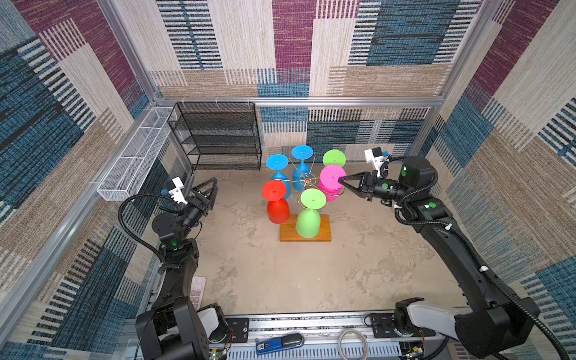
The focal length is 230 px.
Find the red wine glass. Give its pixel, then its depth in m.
(274, 191), 0.702 m
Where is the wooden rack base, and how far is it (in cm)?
(287, 229), 96.9 cm
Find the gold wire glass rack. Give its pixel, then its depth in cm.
(308, 179), 73.5 cm
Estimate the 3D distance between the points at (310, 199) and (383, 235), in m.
0.480
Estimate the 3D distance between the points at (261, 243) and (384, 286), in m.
0.499
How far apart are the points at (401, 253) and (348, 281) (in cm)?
25.2
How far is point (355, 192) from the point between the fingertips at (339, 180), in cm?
6.2
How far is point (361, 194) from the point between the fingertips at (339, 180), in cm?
7.9
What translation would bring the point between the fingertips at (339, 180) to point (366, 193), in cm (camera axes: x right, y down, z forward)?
5.5, 3.8, -6.8
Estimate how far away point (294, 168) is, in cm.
77.4
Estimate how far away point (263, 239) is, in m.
0.956
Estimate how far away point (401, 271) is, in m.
0.867
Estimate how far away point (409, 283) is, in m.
0.841
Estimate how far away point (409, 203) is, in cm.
54.7
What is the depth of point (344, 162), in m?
0.745
